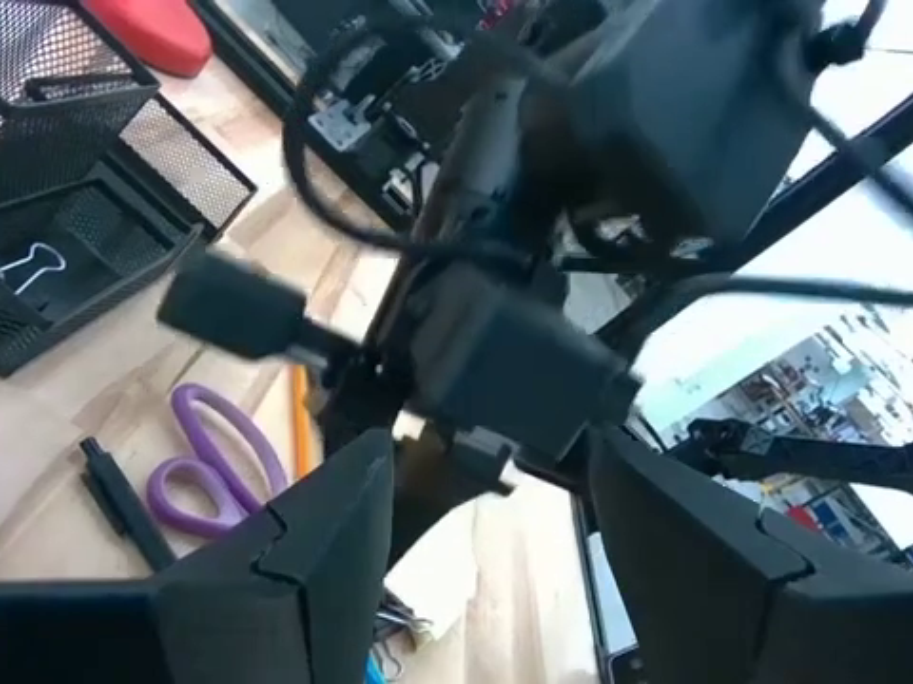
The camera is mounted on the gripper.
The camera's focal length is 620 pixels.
Sideways, where's the clip at (2,270) compared to the fingertips, in millimetres?
Answer: 203 millimetres to the left
How far does the TCP still need to travel forward to reach the level of the clip at (2,270), in millimetres?
Answer: Roughly 167 millimetres
